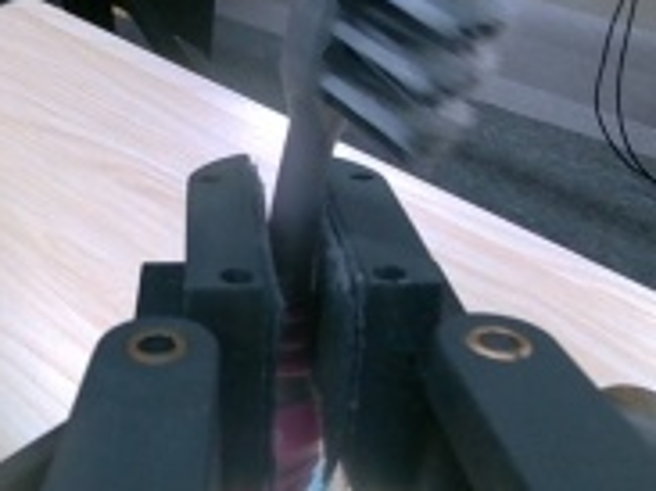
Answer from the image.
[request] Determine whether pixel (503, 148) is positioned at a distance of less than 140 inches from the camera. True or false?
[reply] True.
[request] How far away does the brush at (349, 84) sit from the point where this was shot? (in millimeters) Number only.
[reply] 83
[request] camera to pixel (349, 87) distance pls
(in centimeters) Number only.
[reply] 8.3
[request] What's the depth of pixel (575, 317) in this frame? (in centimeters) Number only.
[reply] 41.3
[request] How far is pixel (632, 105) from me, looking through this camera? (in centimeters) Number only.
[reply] 153.2
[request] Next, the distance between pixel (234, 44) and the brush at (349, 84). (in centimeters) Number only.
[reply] 181.0
